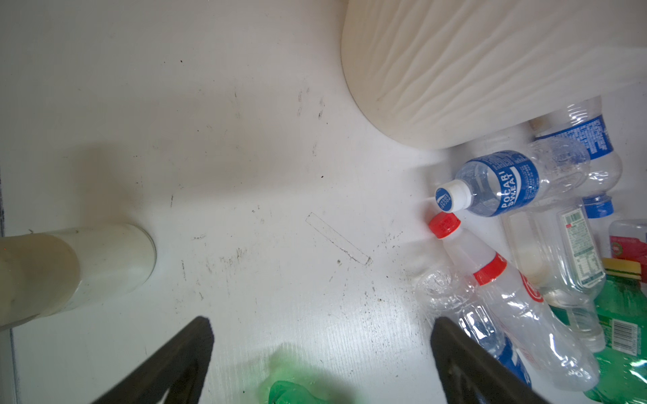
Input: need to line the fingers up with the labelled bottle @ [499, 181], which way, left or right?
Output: right
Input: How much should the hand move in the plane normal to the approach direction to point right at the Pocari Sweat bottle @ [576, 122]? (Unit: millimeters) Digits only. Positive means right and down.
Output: (293, -47)
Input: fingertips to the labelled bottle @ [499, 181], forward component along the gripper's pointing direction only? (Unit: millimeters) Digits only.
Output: 144
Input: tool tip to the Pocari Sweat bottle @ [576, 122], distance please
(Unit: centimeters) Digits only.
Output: 36.3
